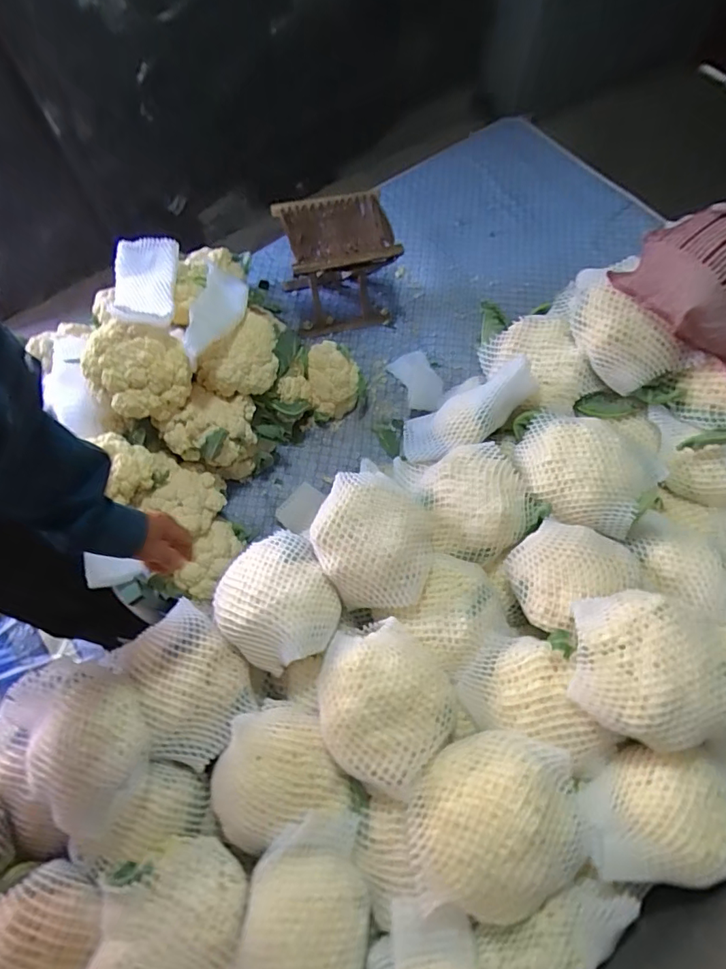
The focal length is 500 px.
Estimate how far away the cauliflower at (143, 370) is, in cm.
92.9
